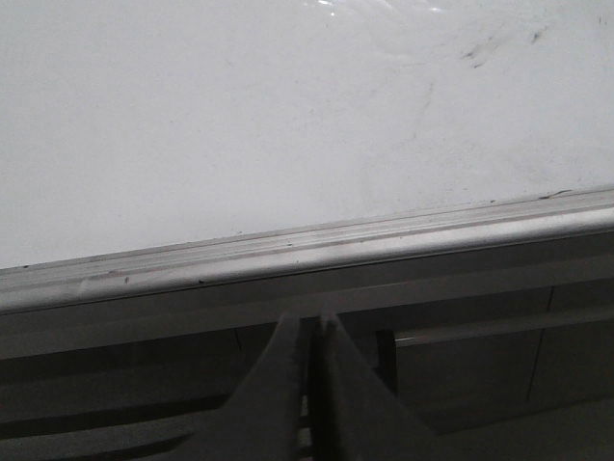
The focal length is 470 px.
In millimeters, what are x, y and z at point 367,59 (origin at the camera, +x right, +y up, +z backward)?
(29, 81, -224)

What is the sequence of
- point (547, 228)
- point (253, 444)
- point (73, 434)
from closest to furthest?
point (253, 444) < point (547, 228) < point (73, 434)

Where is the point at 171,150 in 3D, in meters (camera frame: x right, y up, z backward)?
(-0.064, 0.038, -0.224)

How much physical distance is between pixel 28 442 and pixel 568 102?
394 mm

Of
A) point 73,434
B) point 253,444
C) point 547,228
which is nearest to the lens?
point 253,444

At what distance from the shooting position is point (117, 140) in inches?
8.86

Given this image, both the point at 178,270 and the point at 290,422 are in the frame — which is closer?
the point at 290,422

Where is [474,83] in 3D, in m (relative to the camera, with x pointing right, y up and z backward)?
(0.079, 0.069, -0.222)

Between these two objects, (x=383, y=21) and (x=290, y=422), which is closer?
(x=290, y=422)

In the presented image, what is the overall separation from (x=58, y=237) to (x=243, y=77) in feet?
0.38

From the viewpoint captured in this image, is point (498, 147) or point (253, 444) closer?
point (253, 444)

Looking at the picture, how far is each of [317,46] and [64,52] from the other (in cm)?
12.1

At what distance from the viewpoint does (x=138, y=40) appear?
226mm

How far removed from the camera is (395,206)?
0.727ft

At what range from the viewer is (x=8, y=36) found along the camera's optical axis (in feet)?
0.75

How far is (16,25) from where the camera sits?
0.23 metres

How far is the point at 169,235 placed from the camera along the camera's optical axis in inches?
8.79

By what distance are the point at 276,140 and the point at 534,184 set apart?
12.2cm

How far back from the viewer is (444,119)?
0.22 meters

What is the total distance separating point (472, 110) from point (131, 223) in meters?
0.17

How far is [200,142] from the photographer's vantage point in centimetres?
22.4

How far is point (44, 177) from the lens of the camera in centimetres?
22.5

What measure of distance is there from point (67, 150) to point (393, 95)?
156mm
